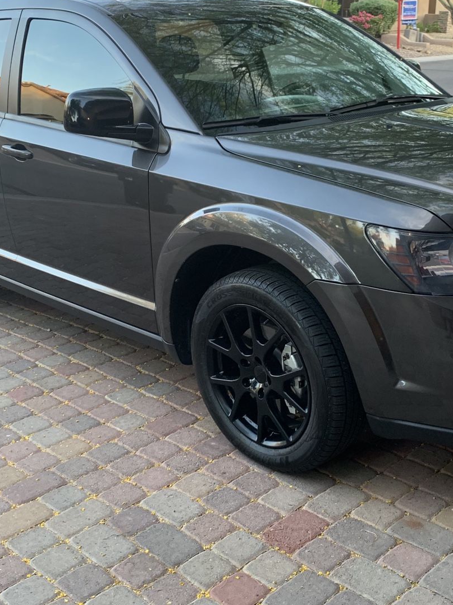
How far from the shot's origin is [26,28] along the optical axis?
4.48 metres

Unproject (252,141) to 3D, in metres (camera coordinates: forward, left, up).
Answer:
(3.55, -0.10, 0.64)

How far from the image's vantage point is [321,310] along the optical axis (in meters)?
3.25

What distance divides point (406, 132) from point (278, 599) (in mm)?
1913

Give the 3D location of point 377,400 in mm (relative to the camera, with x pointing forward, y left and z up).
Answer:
(3130, -530, -345)

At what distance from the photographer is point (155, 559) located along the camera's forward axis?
3089mm

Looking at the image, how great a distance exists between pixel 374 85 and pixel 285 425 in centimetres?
177

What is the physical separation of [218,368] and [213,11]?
1.75 metres

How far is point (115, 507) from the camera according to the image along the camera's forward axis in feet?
11.2

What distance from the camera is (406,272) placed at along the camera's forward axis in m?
2.94

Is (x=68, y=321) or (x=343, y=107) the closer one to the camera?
(x=343, y=107)

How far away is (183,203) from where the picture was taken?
364cm

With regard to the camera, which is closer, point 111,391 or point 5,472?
point 5,472

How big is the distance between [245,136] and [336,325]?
93 centimetres

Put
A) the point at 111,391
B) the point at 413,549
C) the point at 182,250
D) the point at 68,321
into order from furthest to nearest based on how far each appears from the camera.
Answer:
the point at 68,321 → the point at 111,391 → the point at 182,250 → the point at 413,549

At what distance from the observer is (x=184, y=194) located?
3.63 m

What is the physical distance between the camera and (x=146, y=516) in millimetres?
3350

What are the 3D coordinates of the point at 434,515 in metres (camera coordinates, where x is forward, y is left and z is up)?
(3.28, -0.77, -0.78)

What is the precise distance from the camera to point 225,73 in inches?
155

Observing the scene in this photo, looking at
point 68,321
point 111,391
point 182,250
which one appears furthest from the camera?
point 68,321

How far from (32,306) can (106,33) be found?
2.30m

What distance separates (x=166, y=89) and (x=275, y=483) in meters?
1.70
